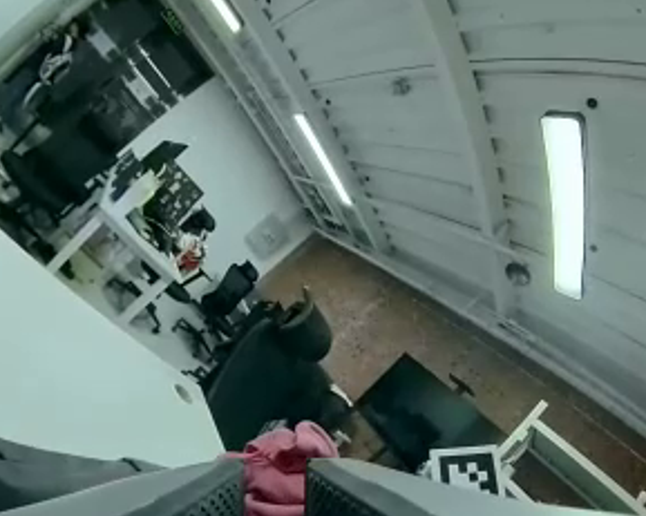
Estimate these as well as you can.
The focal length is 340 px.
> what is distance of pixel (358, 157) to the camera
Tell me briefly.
Estimated at 13.1 feet.
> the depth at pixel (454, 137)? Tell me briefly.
8.5 feet, roughly.
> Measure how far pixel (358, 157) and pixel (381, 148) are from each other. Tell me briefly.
~1.7 feet
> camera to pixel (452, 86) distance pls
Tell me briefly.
Around 6.5 feet.
